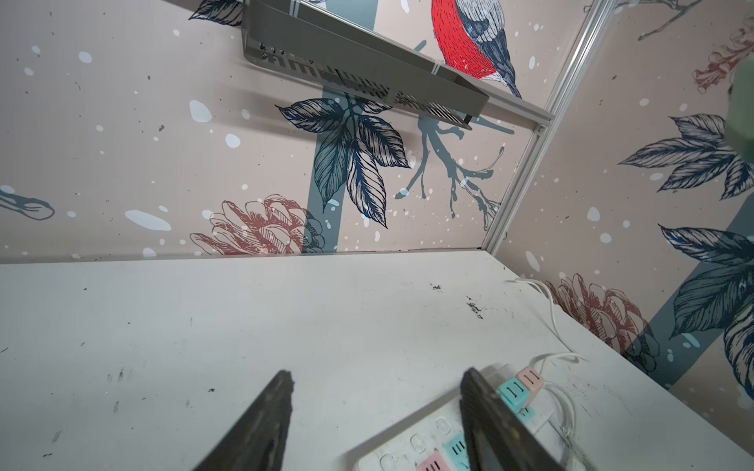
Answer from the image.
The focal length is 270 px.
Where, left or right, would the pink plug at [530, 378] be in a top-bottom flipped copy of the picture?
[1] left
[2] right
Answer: 2
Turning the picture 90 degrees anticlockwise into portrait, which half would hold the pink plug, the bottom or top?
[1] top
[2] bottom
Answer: 1
